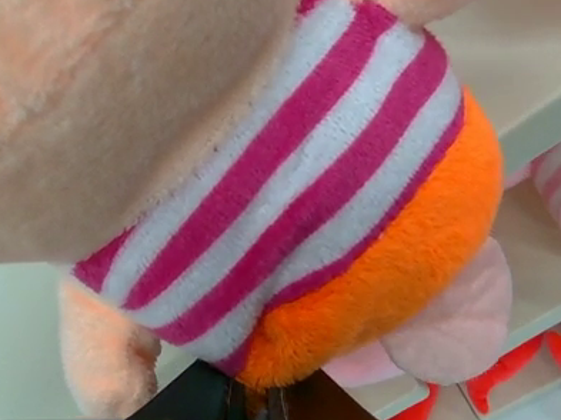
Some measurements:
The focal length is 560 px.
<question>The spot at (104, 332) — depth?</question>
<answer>The spot at (104, 332) sits about 0.097 m away.</answer>
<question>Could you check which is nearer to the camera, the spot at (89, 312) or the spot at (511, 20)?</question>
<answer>The spot at (89, 312) sits closer.</answer>
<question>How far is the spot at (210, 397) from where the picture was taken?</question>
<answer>Looks like 0.086 m.</answer>
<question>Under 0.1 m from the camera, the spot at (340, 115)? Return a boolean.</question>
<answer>True</answer>
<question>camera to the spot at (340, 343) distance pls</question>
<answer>It's 0.091 m away.</answer>
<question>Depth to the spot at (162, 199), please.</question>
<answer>The spot at (162, 199) sits about 0.081 m away.</answer>
